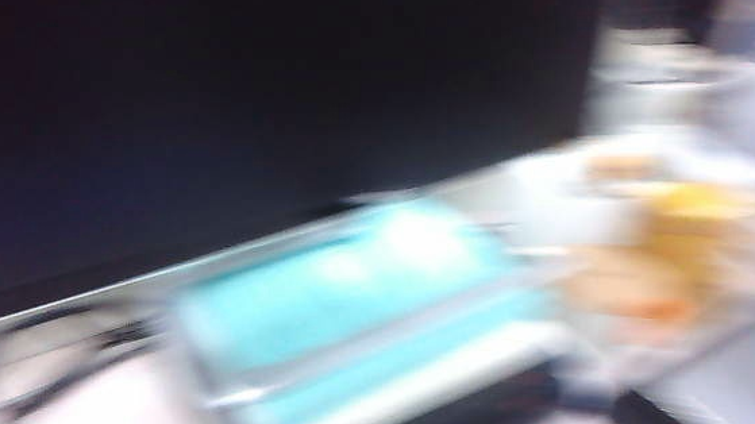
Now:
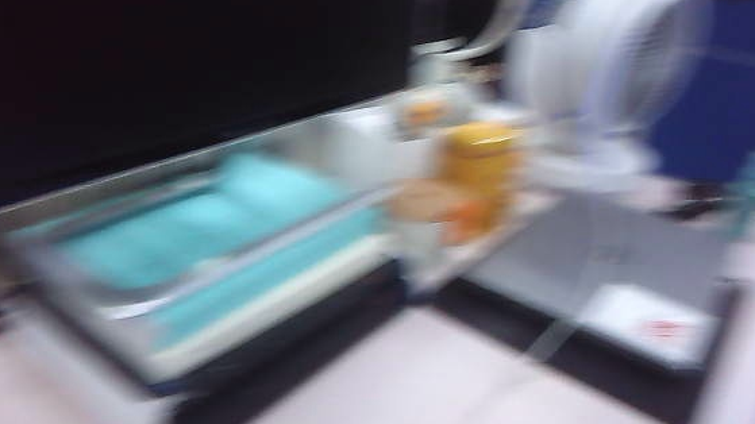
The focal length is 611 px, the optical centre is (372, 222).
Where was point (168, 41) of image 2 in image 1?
[296, 110]
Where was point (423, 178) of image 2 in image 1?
[615, 246]
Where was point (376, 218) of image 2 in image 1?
[536, 303]
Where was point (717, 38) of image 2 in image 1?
out of view
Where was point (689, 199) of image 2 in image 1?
out of view
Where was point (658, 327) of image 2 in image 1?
out of view
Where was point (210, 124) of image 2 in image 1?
[343, 195]
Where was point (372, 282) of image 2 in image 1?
[519, 383]
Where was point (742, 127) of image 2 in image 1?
out of view
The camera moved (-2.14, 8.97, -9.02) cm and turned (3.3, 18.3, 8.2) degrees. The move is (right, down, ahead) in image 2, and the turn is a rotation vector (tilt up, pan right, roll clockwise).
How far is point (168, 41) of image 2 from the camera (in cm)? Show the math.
Same point in image 1: (296, 110)
Lens distortion: small
Corrected for the turn = (296, 110) rotated by (-3.3, -18.3, -8.2) degrees = (69, 165)
Shift in y = 165 - 41 = 124 px
Pixels from centre = 165 - 222 = -57 px
Depth = (focal length * move down - pixels from centre * move ahead) / shift = (611 * 8.97 - (-57) * (-9.02)) / 124 = (5480.67 - 514.14) / 124 = 4966.53 / 124 = 40.1 cm
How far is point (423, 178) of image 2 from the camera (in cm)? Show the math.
Same point in image 1: (615, 246)
Lens distortion: small
Corrected for the turn = (615, 246) rotated by (-3.3, -18.3, -8.2) degrees = (412, 259)
Shift in y = 259 - 178 = 81 px
Pixels from centre = 259 - 222 = 37 px
Depth = (focal length * move down - pixels from centre * move ahead) / shift = (611 * 8.97 - 37 * (-9.02)) / 81 = (5480.67 - (-333.74)) / 81 = 5814.41 / 81 = 71.8 cm
